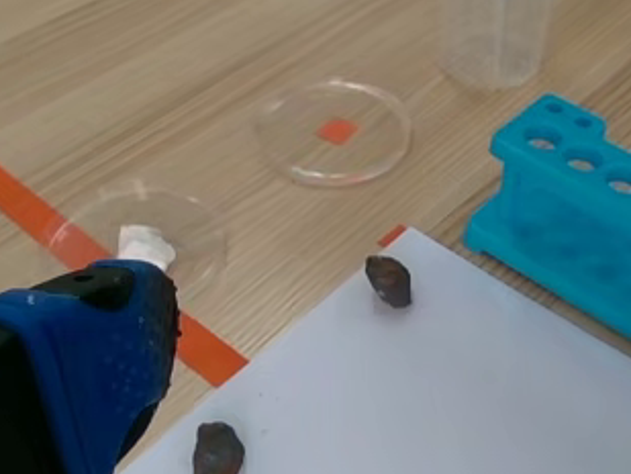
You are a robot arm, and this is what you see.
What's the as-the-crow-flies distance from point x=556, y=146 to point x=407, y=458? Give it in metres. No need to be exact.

0.16 m

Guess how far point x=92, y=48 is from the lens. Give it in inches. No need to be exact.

22 in

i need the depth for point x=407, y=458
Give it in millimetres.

336 mm

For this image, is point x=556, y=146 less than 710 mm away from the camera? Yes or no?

yes

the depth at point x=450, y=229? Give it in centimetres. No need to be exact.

43 cm

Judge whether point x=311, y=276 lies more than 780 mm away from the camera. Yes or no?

no

